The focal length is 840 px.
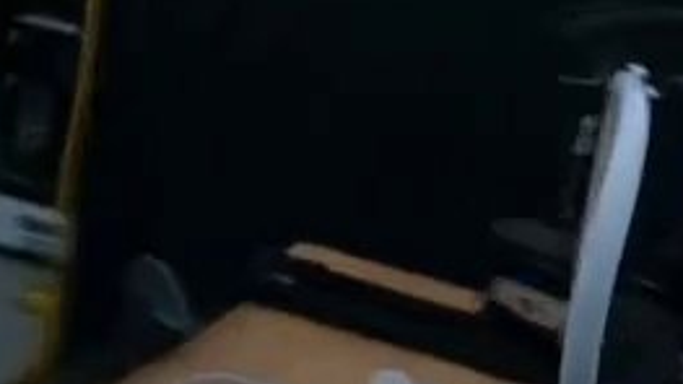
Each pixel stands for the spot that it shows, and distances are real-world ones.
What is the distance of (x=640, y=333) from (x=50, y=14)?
2633 millimetres

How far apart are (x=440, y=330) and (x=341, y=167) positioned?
0.622m

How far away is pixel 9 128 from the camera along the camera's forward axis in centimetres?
289.8

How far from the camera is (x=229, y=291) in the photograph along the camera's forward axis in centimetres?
74.7

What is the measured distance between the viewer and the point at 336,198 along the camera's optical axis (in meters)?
1.328

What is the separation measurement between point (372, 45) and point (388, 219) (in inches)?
10.13

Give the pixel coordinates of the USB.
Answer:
(603,193)

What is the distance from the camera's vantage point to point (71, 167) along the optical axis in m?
1.551

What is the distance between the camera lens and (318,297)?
0.742m

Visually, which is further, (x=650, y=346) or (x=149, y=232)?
(x=149, y=232)

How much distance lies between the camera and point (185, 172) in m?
1.453

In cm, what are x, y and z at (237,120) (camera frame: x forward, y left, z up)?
(139.4, 15.6, 10.9)

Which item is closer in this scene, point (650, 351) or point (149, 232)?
point (650, 351)

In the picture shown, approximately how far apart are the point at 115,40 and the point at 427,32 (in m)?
0.544

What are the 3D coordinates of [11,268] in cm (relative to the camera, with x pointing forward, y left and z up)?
(281.1, 101.0, -24.9)

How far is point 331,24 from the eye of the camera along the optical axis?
1296 mm

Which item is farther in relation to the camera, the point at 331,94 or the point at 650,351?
the point at 331,94

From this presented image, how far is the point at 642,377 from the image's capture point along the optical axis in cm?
26.7
